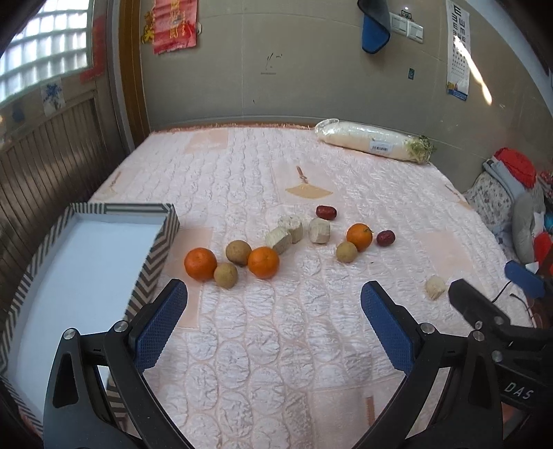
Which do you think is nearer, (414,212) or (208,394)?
(208,394)

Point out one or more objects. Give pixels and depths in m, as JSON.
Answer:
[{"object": "chevron-striped box", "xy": [152, 263], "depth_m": 0.194}, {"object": "red date", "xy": [385, 237], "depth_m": 0.251}, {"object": "quilted pink bed", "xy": [277, 363], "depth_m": 0.155}, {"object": "brown round fruit", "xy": [225, 275], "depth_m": 0.198}, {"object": "orange", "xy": [200, 263], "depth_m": 0.199}]

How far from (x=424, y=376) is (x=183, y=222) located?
29.5 centimetres

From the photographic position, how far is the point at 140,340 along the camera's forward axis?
0.059 m

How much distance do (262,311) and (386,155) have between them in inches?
18.57

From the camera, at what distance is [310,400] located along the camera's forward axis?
0.425 feet

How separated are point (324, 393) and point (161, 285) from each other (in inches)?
7.68

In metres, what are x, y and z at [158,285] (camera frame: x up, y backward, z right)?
(-0.065, -0.204, -0.126)

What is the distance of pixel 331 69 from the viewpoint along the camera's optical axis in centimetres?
57.7

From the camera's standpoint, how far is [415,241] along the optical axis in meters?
0.265

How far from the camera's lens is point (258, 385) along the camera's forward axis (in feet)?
0.458

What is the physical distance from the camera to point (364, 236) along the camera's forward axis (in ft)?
0.773

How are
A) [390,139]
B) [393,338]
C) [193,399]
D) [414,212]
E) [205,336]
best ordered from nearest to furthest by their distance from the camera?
[393,338] → [193,399] → [205,336] → [414,212] → [390,139]

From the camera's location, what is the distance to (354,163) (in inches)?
16.86

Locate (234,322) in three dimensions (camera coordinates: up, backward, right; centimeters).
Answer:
(-9.0, -18.1, -3.6)

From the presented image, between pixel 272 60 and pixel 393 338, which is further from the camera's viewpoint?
pixel 272 60

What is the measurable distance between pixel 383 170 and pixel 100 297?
54.2 cm

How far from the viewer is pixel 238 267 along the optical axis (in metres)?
0.228
